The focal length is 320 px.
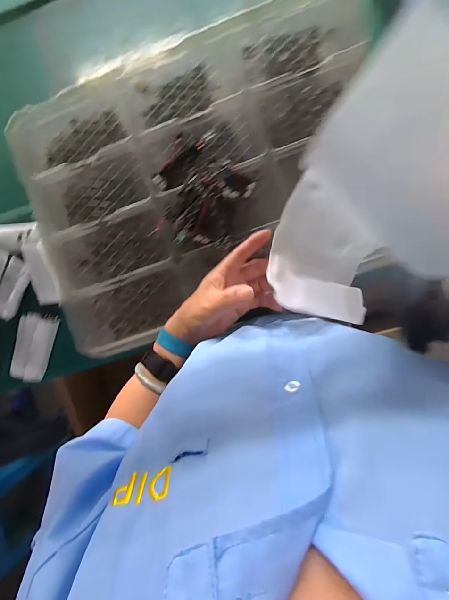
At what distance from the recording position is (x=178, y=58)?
48.9cm

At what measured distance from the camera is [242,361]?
0.934 feet

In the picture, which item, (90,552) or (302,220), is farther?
(302,220)

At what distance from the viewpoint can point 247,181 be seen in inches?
18.35

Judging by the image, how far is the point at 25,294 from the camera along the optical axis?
64.3cm

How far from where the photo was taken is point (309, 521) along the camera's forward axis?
154mm

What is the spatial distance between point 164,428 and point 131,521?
2.69 inches

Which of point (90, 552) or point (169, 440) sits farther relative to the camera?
point (169, 440)

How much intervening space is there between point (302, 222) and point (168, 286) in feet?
0.734

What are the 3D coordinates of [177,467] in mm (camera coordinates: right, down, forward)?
(-32, 115, 219)

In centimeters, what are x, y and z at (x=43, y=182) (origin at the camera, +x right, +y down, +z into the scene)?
(-27.6, -17.9, 48.6)

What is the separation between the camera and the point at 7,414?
109.0 centimetres

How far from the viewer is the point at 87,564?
0.195 m

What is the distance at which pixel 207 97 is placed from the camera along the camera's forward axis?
491 millimetres

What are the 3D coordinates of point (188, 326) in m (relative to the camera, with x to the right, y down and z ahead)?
(-0.042, 0.031, 0.366)

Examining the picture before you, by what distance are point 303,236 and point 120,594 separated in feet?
1.119

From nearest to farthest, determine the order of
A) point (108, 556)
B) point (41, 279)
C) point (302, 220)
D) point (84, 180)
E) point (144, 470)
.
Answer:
1. point (108, 556)
2. point (144, 470)
3. point (302, 220)
4. point (84, 180)
5. point (41, 279)

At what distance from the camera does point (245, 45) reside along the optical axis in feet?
1.628

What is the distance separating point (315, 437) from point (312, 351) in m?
0.093

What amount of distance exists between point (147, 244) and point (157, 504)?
37.6 centimetres

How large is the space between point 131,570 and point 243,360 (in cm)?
16.0

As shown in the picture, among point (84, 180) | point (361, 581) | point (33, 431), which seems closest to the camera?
point (361, 581)
